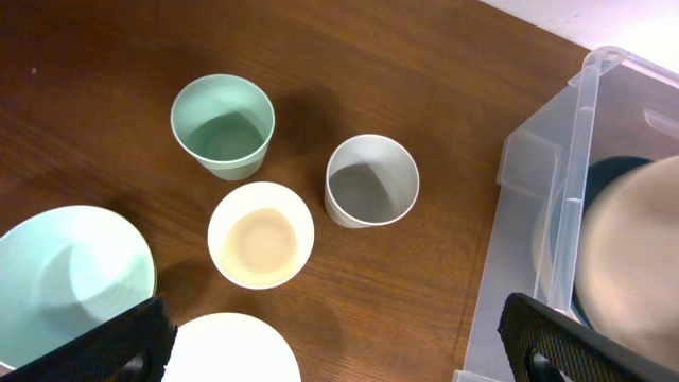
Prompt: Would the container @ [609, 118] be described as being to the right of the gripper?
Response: Yes

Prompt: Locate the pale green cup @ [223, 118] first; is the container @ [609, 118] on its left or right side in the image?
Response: Right

